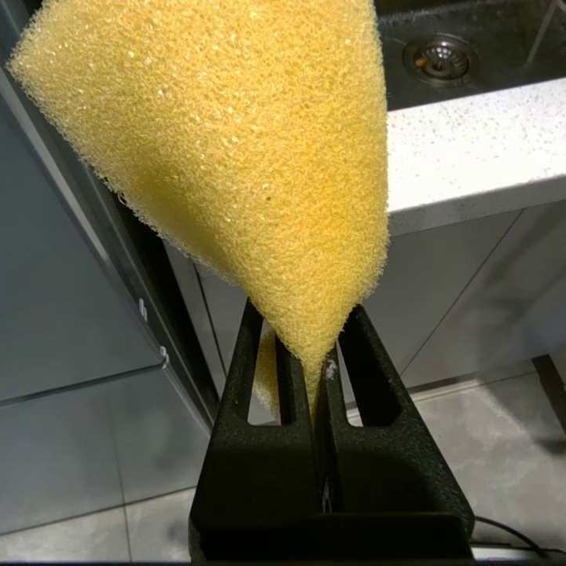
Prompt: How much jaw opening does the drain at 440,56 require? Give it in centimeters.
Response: roughly 11.1 cm

